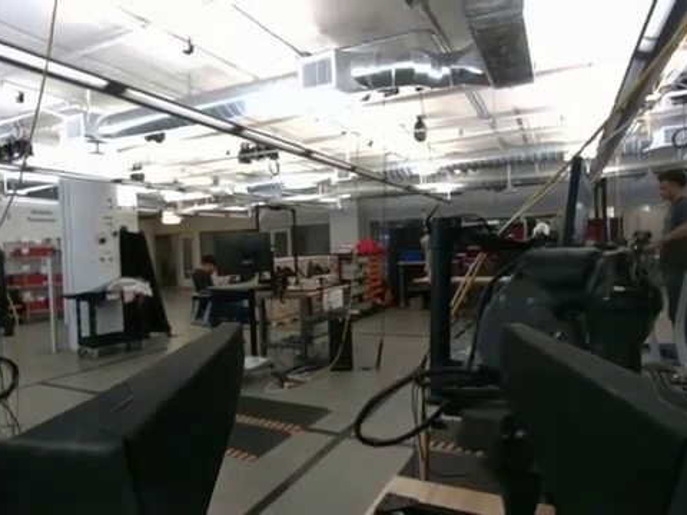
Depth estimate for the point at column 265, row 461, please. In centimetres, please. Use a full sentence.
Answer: Measured from the camera, the point at column 265, row 461 is 273 cm away.
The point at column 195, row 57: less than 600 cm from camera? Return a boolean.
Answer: true
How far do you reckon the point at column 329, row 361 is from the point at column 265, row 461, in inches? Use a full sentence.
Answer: The real-world distance between the point at column 329, row 361 and the point at column 265, row 461 is approximately 78 in.
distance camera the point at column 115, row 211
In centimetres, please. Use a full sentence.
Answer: In camera coordinates, the point at column 115, row 211 has a depth of 531 cm.
